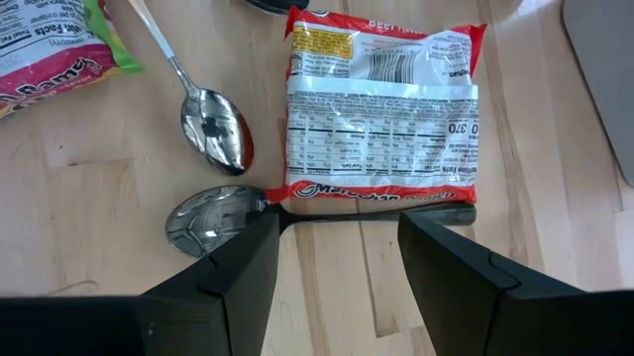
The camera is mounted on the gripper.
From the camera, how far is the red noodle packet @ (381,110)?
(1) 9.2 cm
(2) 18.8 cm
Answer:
2
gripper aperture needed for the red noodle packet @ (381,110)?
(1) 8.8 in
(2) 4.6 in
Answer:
2
